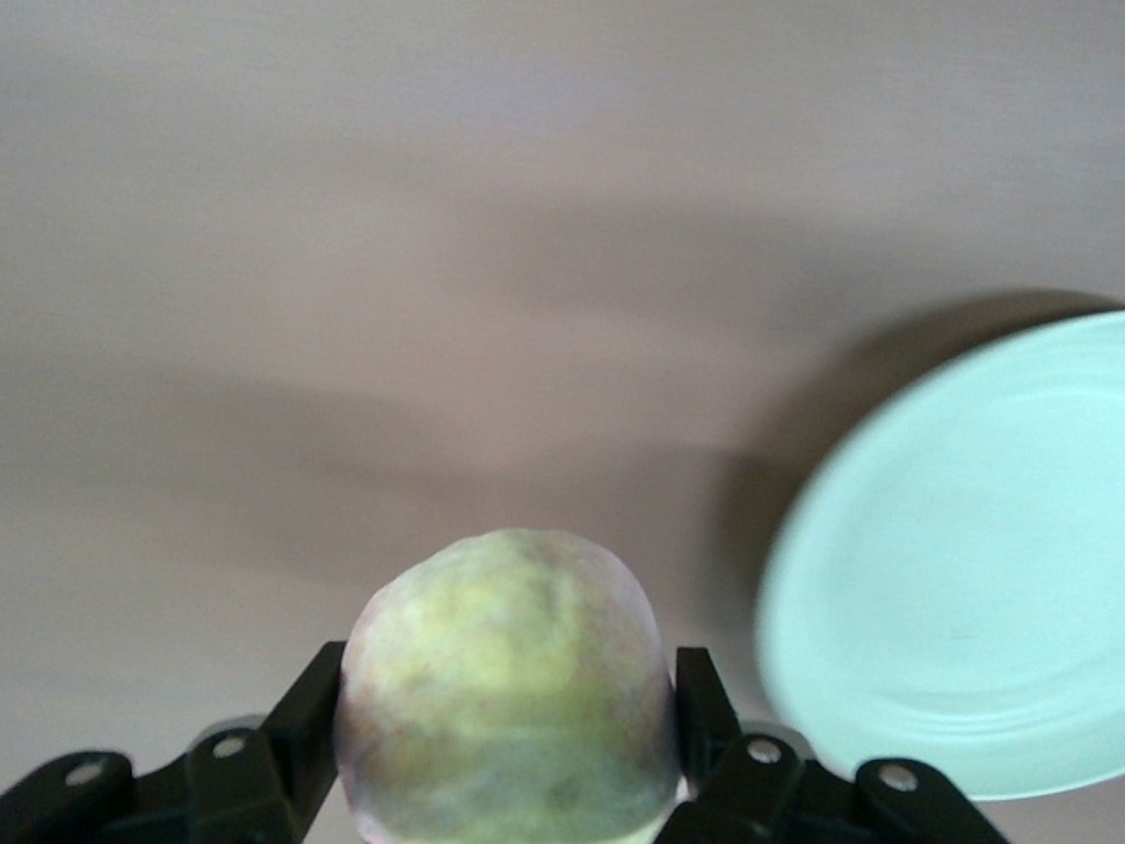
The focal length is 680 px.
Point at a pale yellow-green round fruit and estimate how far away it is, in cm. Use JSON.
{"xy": [505, 704], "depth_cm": 11.5}
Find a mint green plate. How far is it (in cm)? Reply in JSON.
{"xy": [943, 605], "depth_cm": 28.0}
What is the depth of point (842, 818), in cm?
10.1
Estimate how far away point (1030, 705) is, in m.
0.30
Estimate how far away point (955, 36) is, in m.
0.20
